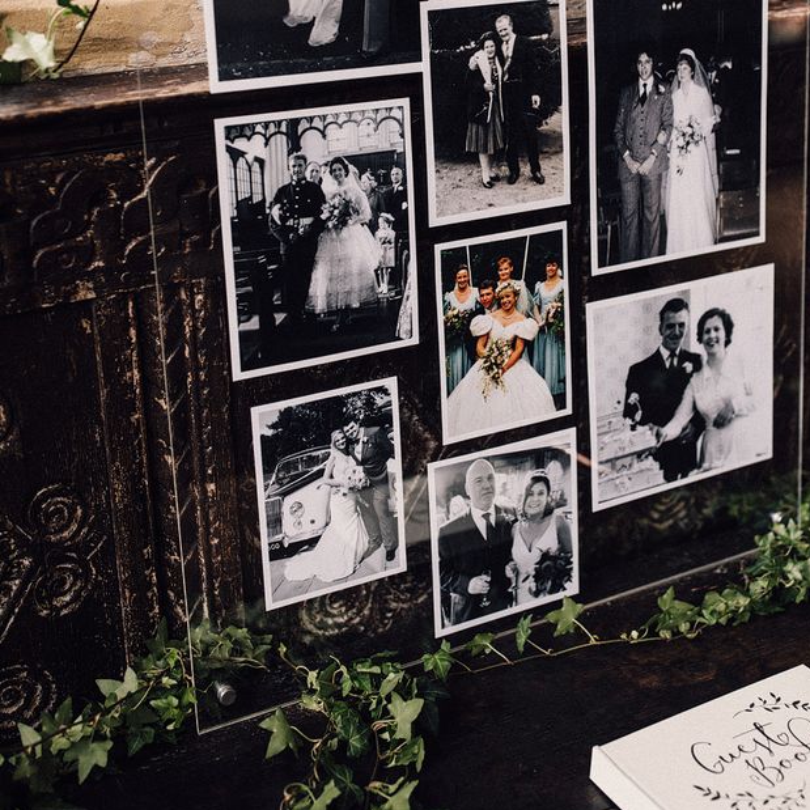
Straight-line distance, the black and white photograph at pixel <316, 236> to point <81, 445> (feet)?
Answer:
0.7 feet
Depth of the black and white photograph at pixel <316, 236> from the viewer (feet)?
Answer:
4.6 feet
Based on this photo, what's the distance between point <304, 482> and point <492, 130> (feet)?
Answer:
0.9 feet
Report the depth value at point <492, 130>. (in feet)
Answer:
4.7 feet
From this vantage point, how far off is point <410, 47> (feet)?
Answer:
4.6 feet
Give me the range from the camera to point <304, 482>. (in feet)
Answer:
4.8 feet
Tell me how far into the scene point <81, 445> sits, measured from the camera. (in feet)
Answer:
4.7 feet
